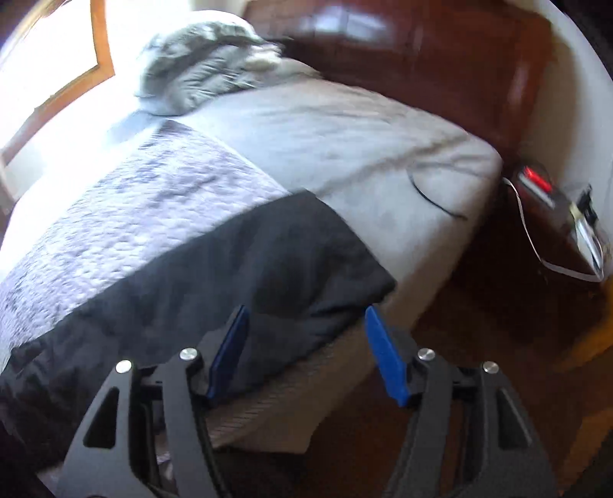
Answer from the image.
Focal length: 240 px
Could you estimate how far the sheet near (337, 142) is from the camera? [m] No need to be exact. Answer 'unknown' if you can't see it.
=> The distance from the camera to the sheet near (337, 142) comes out to 0.45 meters.
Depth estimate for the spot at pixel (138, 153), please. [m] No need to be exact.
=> The estimated depth of the spot at pixel (138, 153) from the camera is 0.54 meters.
